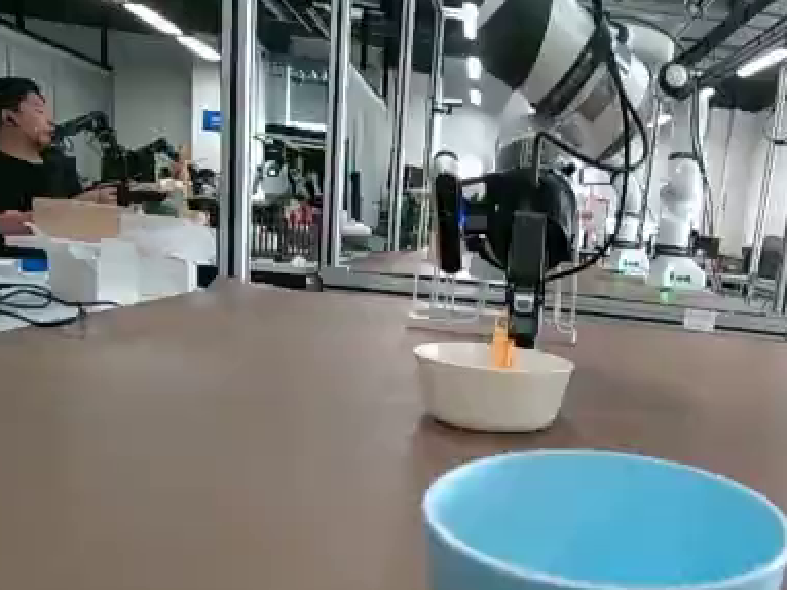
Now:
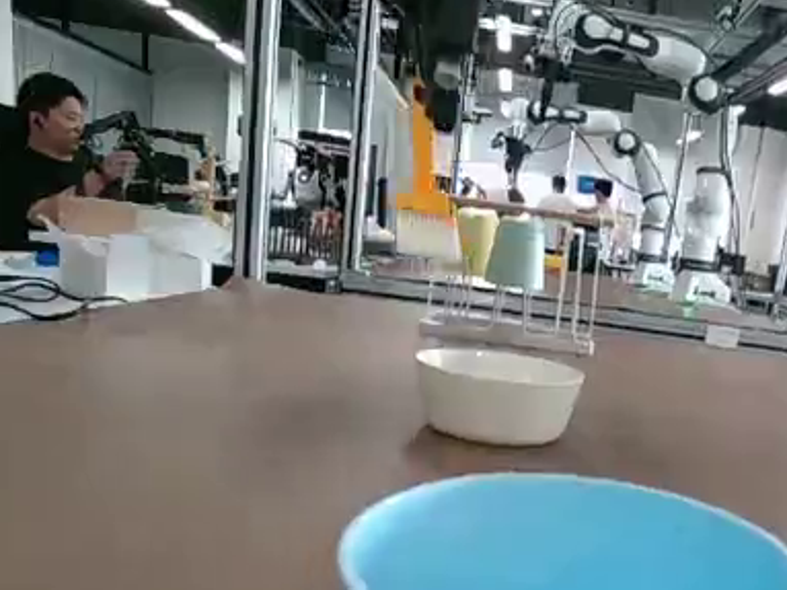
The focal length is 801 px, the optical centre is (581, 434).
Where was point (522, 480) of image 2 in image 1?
[552, 455]
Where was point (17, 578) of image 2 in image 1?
[87, 563]
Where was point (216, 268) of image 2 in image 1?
[201, 269]
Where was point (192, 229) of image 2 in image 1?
[176, 230]
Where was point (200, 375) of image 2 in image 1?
[206, 375]
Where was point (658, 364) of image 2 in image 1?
[640, 351]
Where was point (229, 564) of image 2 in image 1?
[270, 546]
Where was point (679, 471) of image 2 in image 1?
[666, 451]
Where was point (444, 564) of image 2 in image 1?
[494, 525]
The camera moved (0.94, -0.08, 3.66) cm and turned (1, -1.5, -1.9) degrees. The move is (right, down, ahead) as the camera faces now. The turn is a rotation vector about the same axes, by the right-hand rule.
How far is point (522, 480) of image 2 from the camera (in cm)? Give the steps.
In image 1: (552, 455)
Lens distortion: small
With the camera's turn undone = (552, 455) rotated by (-1, 1.5, 1.9) degrees = (572, 468)
Shift in x = 572 - 522 = 50 px
Pixels from centre = 572 - 581 = -9 px
Depth = (focal length * move right - pixels from centre * move ahead) / shift = (801 * 0.94 - (-9) * 3.66) / 50 = (752.94 - (-32.94)) / 50 = 785.88 / 50 = 15.7 cm
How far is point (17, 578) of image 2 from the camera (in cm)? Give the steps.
In image 1: (87, 563)
Lens distortion: small
With the camera's turn undone = (87, 563) rotated by (-1, 1.5, 1.9) degrees = (110, 559)
Shift in x = 110 - 17 = 93 px
Pixels from centre = 110 - 581 = -471 px
Depth = (focal length * move right - pixels from centre * move ahead) / shift = (801 * 0.94 - (-471) * 3.66) / 93 = (752.94 - (-1723.86)) / 93 = 2476.8 / 93 = 26.6 cm
